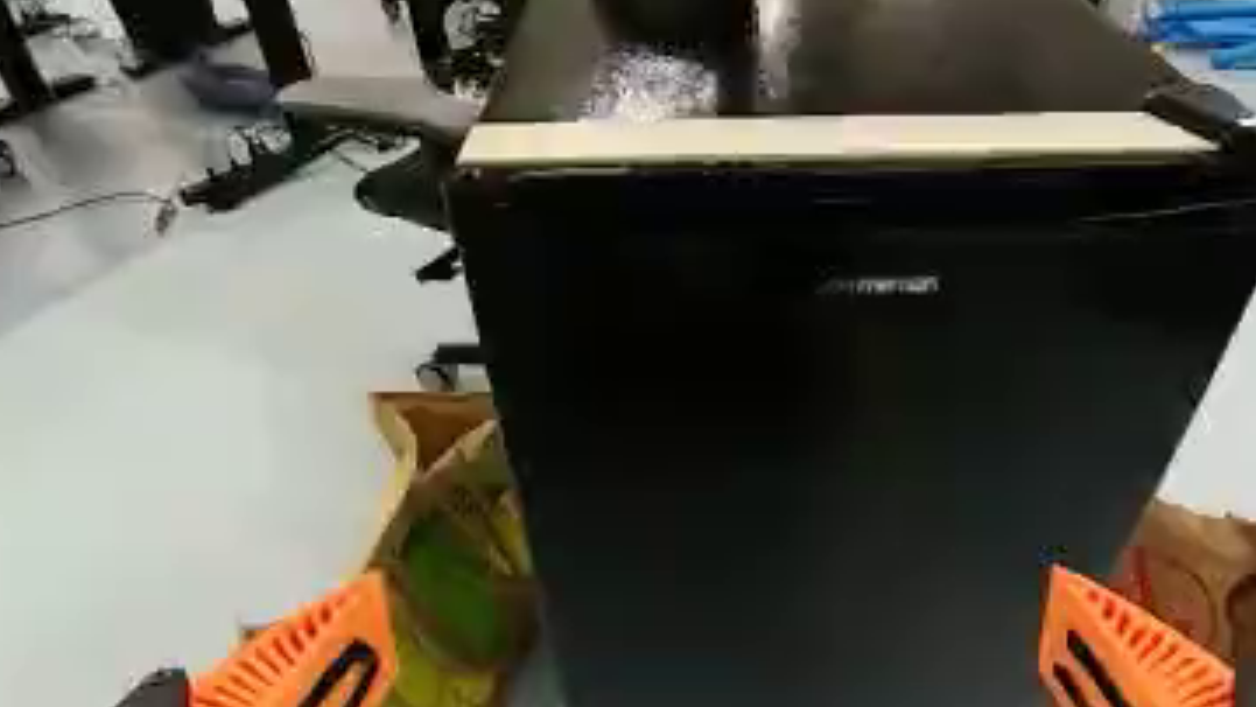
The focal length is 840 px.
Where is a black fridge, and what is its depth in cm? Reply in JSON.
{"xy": [865, 271], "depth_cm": 46.9}
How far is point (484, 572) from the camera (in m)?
1.078
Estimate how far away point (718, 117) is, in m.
0.495
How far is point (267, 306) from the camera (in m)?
1.767
